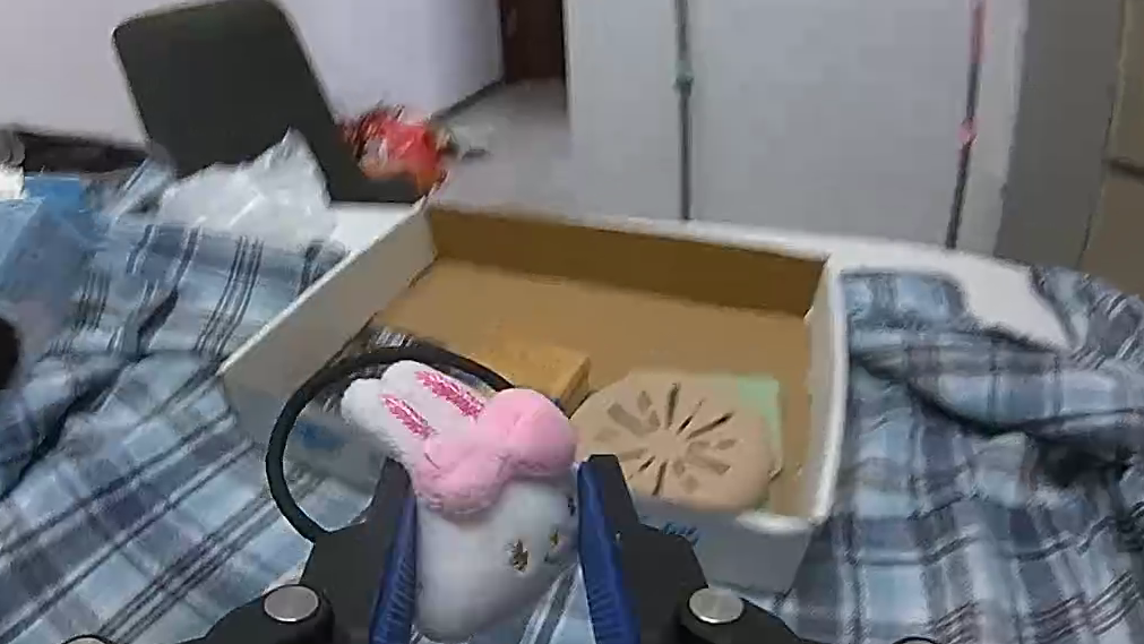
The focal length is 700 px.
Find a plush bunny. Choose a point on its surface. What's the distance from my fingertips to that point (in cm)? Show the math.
Where the fingertips would meet: pixel (498, 485), depth ≈ 12.9 cm
Plush bunny: pixel (492, 465), depth ≈ 10.9 cm
Ahead = object depth - fingertip depth = 10.9 - 12.9 = -2.0 cm
Right of the fingertips ≈ -0.1 cm
Down from the fingertips ≈ -0.9 cm
Distance = √(ahead² + right² + down²) = √((-2.0)² + (-0.1)² + (-0.9)²) = 2.2 cm
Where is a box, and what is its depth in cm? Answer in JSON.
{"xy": [454, 276], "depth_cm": 41.4}
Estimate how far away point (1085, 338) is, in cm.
29.6
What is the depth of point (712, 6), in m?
1.234
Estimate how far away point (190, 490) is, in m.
0.276
